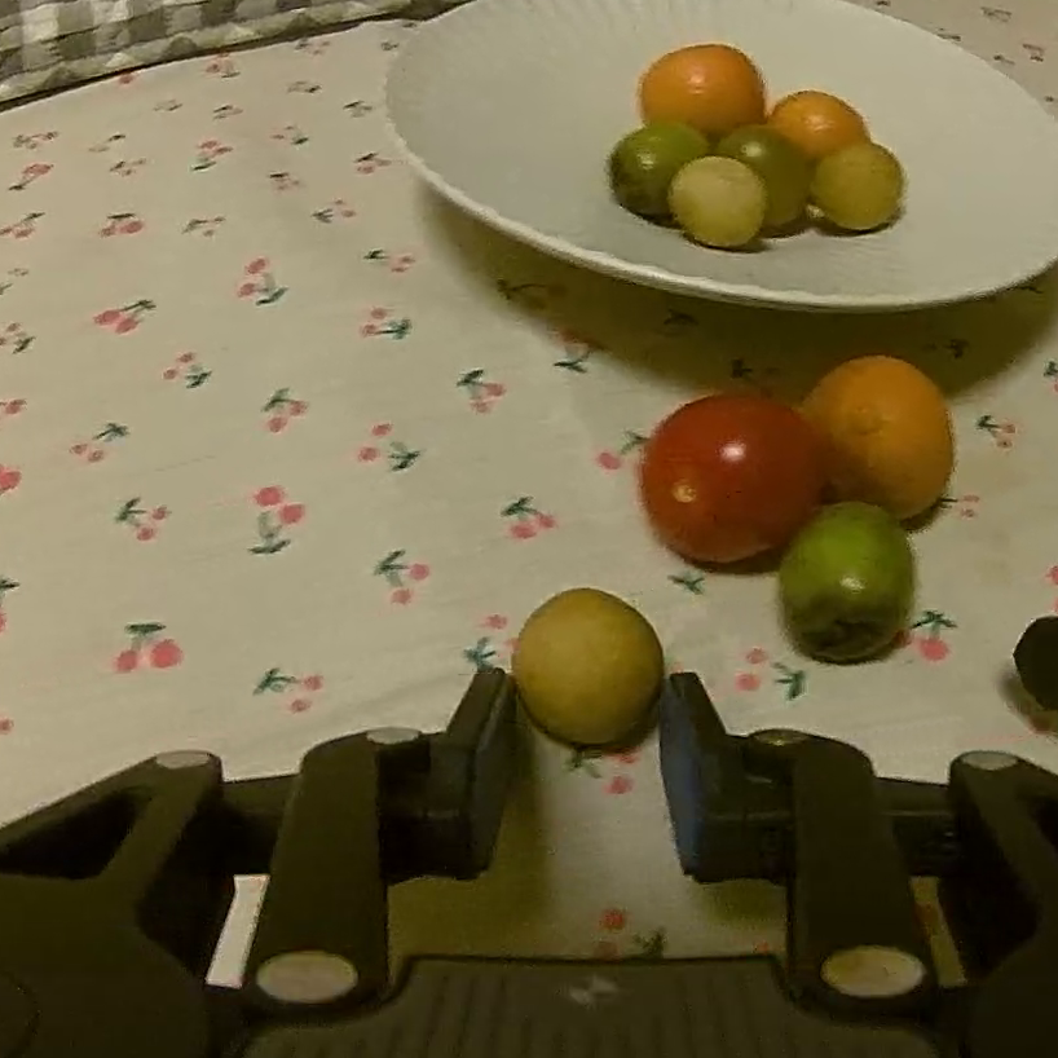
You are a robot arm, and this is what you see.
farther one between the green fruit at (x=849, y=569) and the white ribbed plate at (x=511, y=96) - The white ribbed plate
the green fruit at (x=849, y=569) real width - 1.0 in
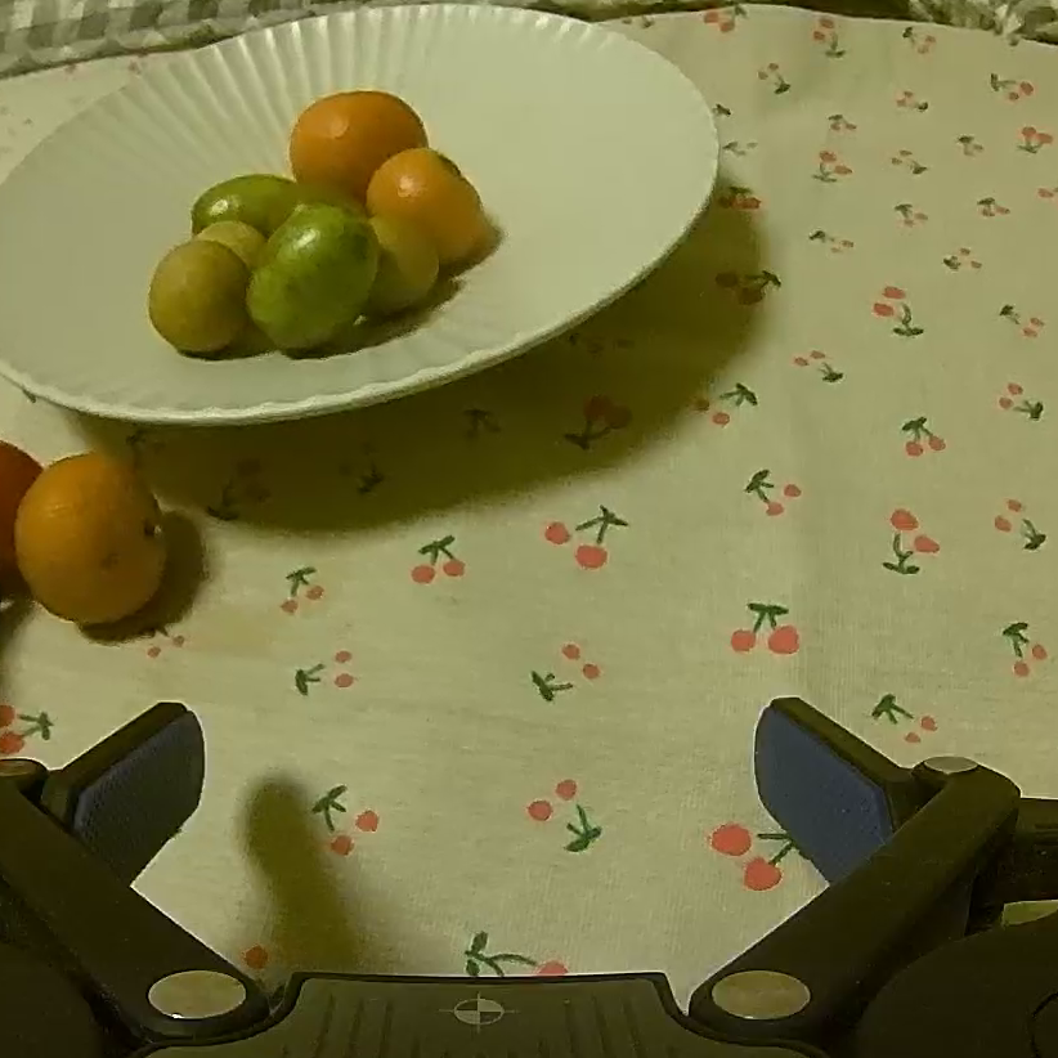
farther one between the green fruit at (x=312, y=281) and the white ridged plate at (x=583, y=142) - The white ridged plate
